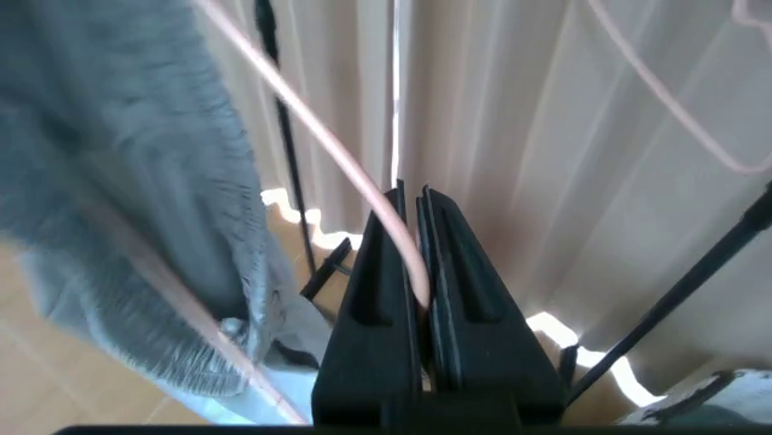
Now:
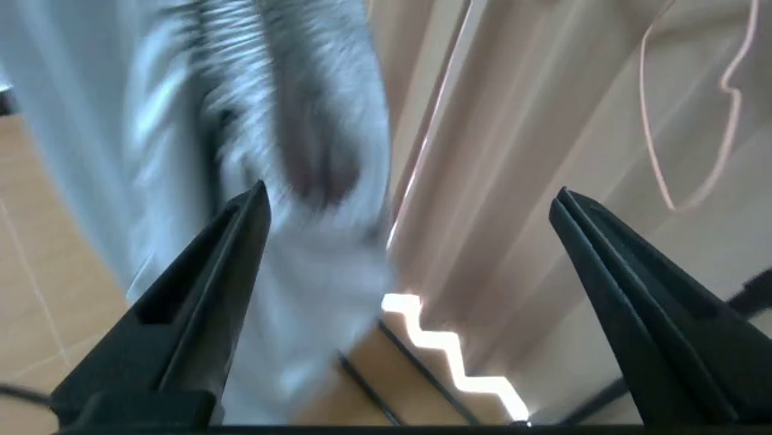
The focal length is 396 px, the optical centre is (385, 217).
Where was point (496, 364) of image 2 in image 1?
[532, 304]
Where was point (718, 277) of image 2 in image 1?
[727, 166]
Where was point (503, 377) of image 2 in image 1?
[544, 313]
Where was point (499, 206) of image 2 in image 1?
[490, 161]
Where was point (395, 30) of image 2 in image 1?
[326, 21]
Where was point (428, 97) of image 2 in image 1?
[384, 77]
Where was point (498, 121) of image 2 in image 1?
[464, 80]
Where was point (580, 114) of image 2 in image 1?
[546, 49]
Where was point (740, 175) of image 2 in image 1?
[727, 63]
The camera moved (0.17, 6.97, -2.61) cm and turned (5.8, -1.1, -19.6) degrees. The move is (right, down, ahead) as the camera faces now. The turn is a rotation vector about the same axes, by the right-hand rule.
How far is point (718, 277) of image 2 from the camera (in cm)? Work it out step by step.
Match in image 1: (727, 166)
Lens distortion: small
Corrected for the turn = (727, 166) rotated by (-5.8, 1.1, 19.6) degrees = (733, 327)
Disparity in y = 327 - 277 = 50 px
Pixels from centre = 327 - 217 = 110 px
Depth = (focal length * move down - pixels from centre * move ahead) / disparity = (396 * 6.97 - 110 * (-2.61)) / 50 = (2760.12 - (-287.1)) / 50 = 3047.22 / 50 = 60.9 cm
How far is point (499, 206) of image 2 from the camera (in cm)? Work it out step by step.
Match in image 1: (490, 161)
Lens distortion: small
Corrected for the turn = (490, 161) rotated by (-5.8, 1.1, 19.6) degrees = (504, 240)
Disparity in y = 240 - 206 = 34 px
Pixels from centre = 240 - 217 = 23 px
Depth = (focal length * move down - pixels from centre * move ahead) / disparity = (396 * 6.97 - 23 * (-2.61)) / 34 = (2760.12 - (-60.03)) / 34 = 2820.15 / 34 = 82.9 cm
